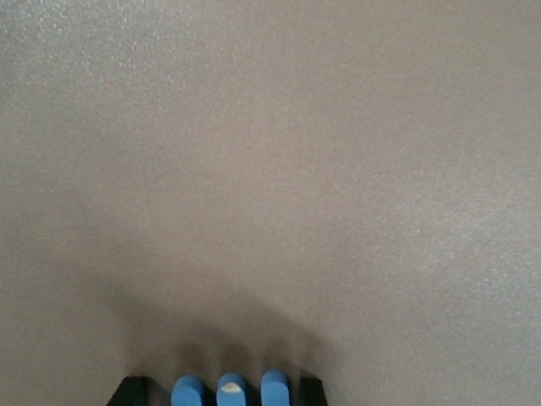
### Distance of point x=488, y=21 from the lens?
5.6 in

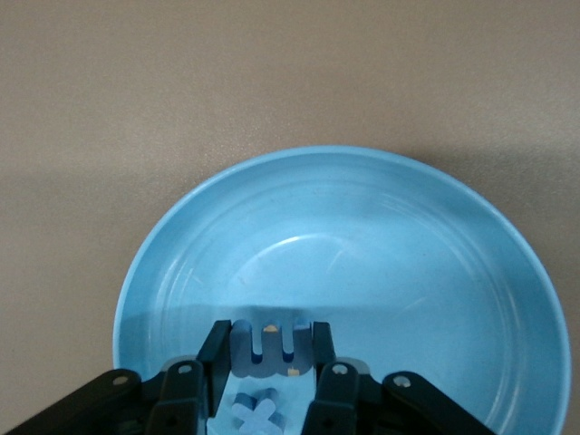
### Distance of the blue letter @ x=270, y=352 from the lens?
5.9 in

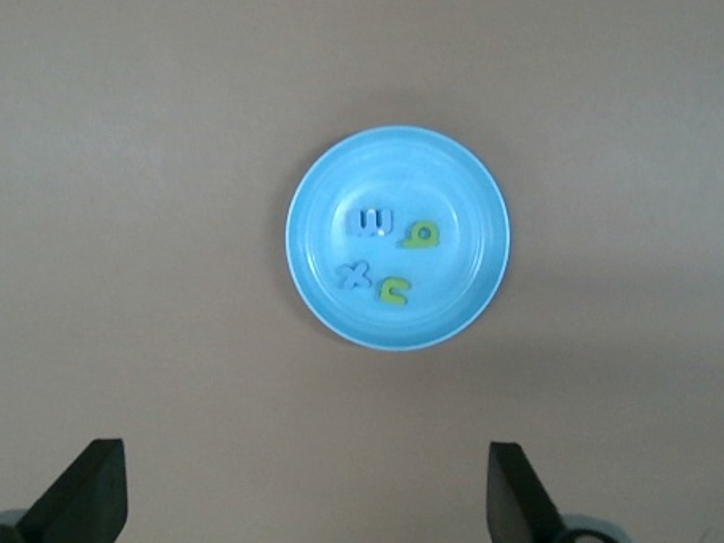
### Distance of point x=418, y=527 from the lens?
23.9 in

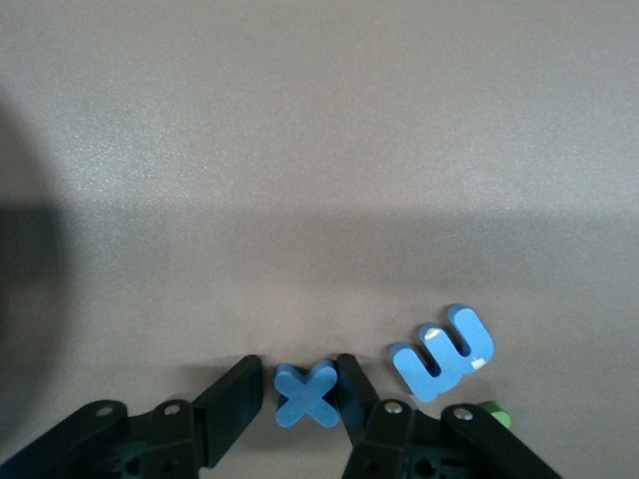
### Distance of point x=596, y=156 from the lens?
5.9 in

